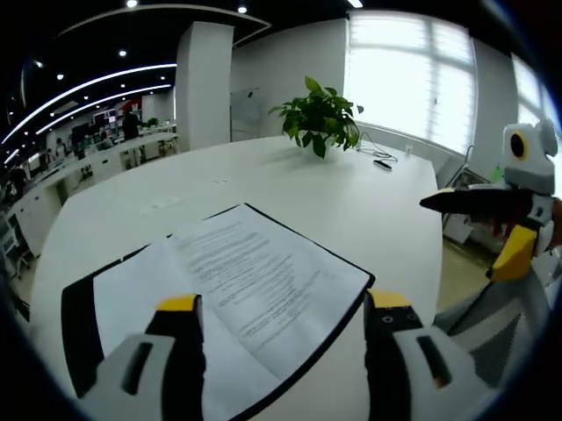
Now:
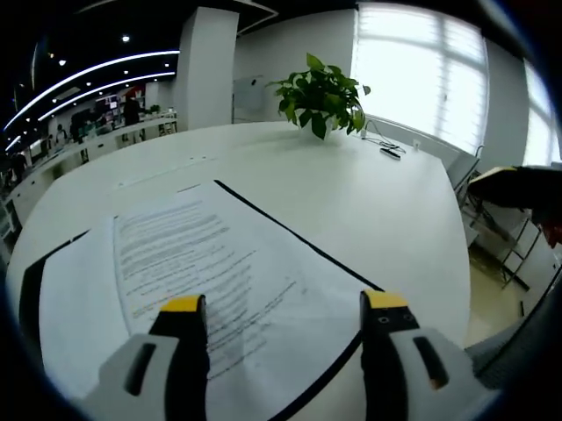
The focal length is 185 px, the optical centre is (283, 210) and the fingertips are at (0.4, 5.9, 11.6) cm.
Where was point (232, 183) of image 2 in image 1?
[257, 204]
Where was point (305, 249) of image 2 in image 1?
[323, 252]
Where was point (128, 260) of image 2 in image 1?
[200, 270]
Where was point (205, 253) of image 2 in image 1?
[258, 258]
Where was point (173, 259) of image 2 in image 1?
[237, 264]
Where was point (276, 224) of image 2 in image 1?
[299, 235]
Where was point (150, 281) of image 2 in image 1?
[225, 280]
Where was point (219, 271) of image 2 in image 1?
[272, 269]
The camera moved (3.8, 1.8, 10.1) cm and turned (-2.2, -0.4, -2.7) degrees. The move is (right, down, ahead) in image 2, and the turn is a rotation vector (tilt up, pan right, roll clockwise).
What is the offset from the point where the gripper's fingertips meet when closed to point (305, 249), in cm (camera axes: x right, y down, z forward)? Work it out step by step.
In image 1: (323, 252)
Lens distortion: too large to triangulate
Estimated depth ≈ 17.7 cm
Right of the camera = (x - centre x) * depth / focal length = (305 - 283) * 17.7 / 185 = 2.1 cm
Down from the camera = (y - centre y) * depth / focal length = (249 - 210) * 17.7 / 185 = 3.7 cm
From the fingertips = (right, down, depth) - fingertips = (2.1, 3.7, 17.7) - (0.4, 5.9, 11.6) = (1.7, -2.2, 6.1) cm
Would the fingertips close on that exact spot? no
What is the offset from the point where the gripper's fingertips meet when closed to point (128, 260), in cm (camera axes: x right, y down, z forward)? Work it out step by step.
In image 1: (200, 270)
Lens distortion: too large to triangulate
Estimated depth ≈ 13.6 cm
Right of the camera ≈ -16.0 cm
Down from the camera ≈ 5.2 cm
From the fingertips = (right, down, depth) - fingertips = (-16.0, 5.2, 13.6) - (0.4, 5.9, 11.6) = (-16.4, -0.7, 2.0) cm
Would the fingertips close on that exact spot? no
